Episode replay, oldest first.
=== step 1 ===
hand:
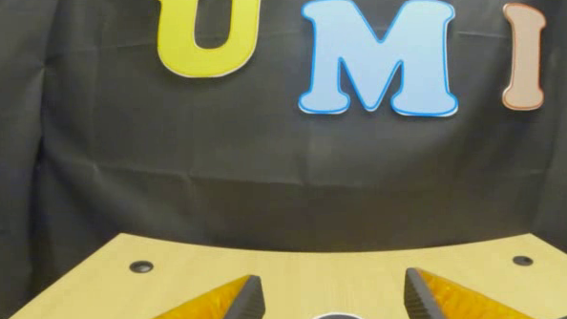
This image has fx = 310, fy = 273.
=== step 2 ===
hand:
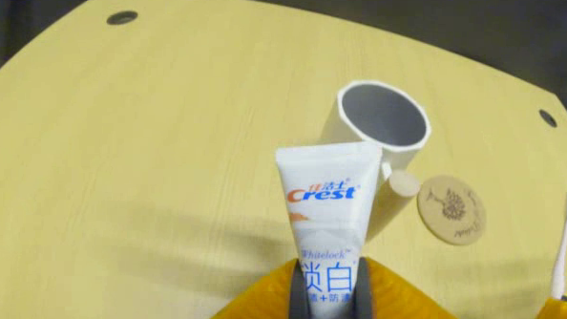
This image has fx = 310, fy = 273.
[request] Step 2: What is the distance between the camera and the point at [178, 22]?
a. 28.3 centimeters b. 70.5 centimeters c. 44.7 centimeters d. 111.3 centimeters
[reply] c. 44.7 centimeters
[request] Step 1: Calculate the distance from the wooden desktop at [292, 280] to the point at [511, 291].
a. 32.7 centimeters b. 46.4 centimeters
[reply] b. 46.4 centimeters
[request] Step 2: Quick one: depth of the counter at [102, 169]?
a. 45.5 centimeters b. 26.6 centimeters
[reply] b. 26.6 centimeters
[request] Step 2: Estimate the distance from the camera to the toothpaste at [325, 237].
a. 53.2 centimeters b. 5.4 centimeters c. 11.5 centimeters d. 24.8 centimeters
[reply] c. 11.5 centimeters
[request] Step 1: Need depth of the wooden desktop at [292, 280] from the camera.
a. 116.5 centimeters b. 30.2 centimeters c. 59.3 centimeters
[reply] c. 59.3 centimeters
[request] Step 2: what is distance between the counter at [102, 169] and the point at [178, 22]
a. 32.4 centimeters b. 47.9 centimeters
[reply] a. 32.4 centimeters
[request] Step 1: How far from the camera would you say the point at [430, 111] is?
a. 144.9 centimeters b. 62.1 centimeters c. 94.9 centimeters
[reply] b. 62.1 centimeters
